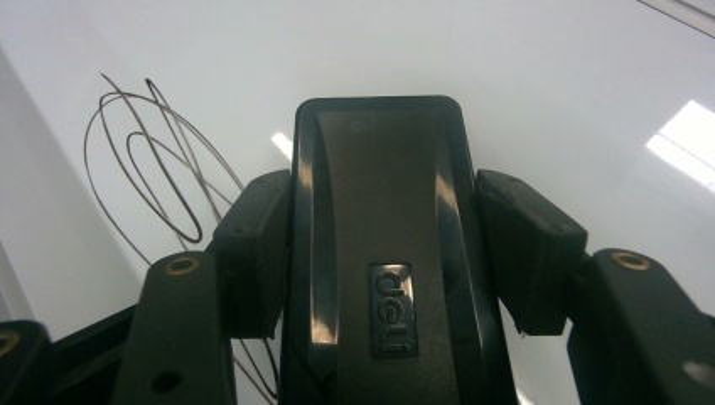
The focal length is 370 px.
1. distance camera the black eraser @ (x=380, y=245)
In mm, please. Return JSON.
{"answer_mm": 85}
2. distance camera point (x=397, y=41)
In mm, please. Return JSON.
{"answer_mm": 164}
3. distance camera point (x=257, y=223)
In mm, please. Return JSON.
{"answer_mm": 74}
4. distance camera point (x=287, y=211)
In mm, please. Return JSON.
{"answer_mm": 90}
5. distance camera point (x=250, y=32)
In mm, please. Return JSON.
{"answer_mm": 167}
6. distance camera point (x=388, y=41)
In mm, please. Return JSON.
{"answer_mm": 164}
